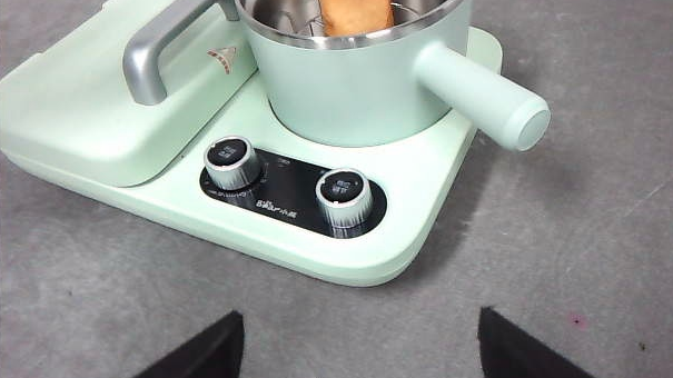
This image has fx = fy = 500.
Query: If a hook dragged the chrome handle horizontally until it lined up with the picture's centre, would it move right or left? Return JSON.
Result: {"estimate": "right"}
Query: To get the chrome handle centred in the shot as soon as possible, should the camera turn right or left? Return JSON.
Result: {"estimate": "left"}
